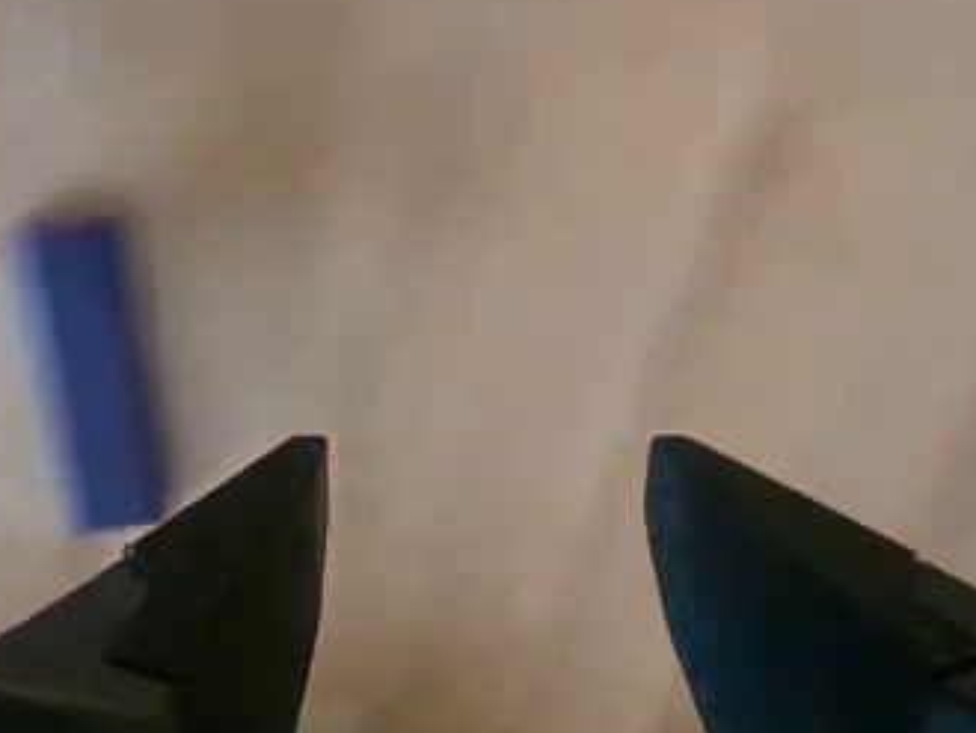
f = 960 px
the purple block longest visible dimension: 7.2cm
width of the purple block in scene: 2.6cm
